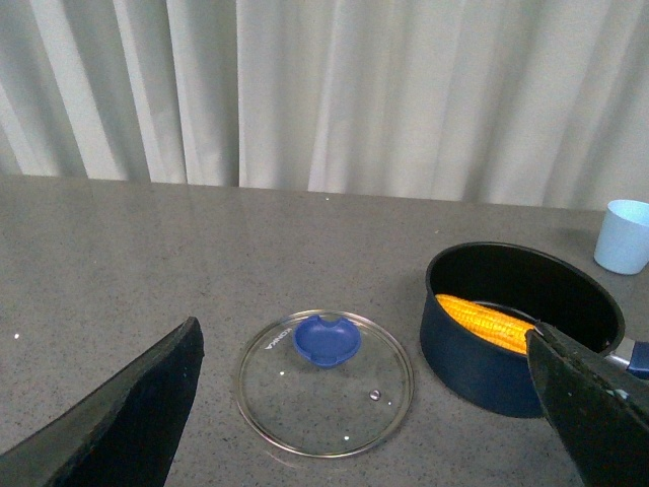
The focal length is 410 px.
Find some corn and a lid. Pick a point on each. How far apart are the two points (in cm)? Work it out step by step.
Corn: at (492, 325), depth ~ 36.5 cm
Lid: at (322, 391), depth ~ 37.4 cm
Offset in the image plane ~ 16.6 cm
Depth offset = 37.4 - 36.5 = 0.9 cm
Straight-line distance = sqrt(offset in the image plane**2 + depth offset**2) = sqrt(16.6**2 + 0.9**2) = 16.6 cm
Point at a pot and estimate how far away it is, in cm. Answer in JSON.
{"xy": [525, 283], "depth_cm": 44.9}
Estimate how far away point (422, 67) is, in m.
0.614
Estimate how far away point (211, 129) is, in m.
0.697
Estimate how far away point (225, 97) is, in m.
0.690
